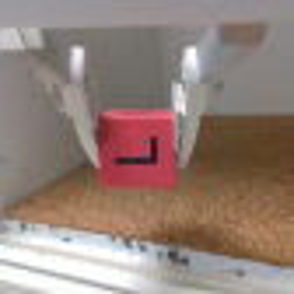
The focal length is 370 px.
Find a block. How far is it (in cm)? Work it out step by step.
Pixel: (138, 148)
Opposite edges: (99, 148), (173, 148)
Span in the image = 173 − 99 = 74 px
Physical span ≈ 3.6 cm
Depth = focal length × physical span ÷ span in the image = 370 × 3.6 ÷ 74 = 18.0 cm
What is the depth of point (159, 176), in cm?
18.4
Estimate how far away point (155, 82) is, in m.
0.490
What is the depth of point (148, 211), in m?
0.252
